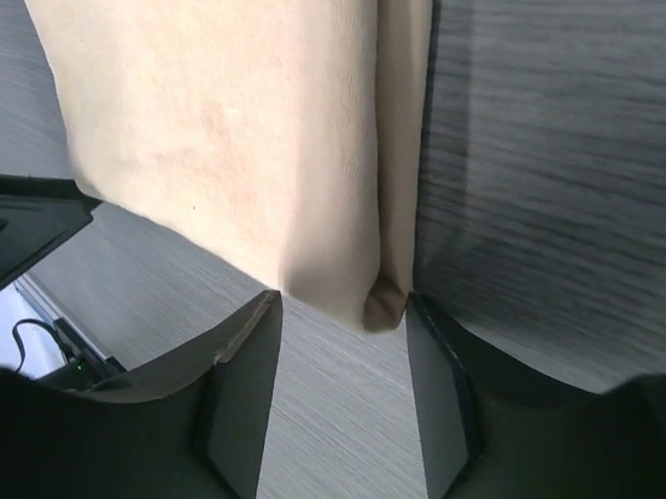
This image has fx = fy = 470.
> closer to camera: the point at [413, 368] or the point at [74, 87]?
The point at [413, 368].
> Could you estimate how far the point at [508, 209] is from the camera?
4.6 inches.
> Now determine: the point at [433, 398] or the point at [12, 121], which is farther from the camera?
The point at [12, 121].
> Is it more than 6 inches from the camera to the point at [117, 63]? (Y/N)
Y.
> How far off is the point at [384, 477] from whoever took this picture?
8.2 inches.
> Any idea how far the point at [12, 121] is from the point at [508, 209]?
17.2 inches.
